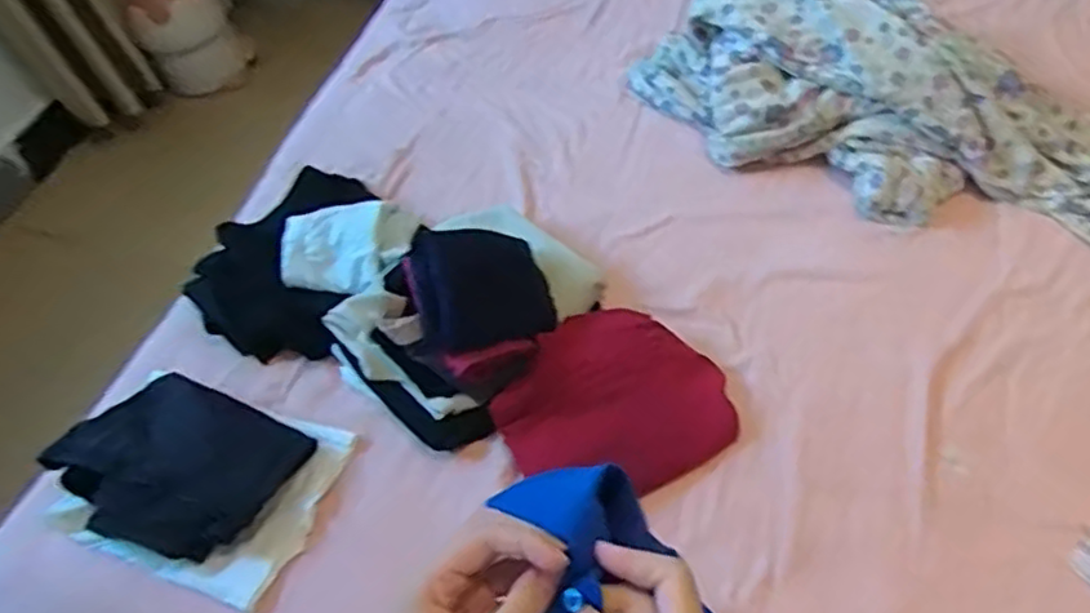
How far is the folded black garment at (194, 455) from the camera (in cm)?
90.6
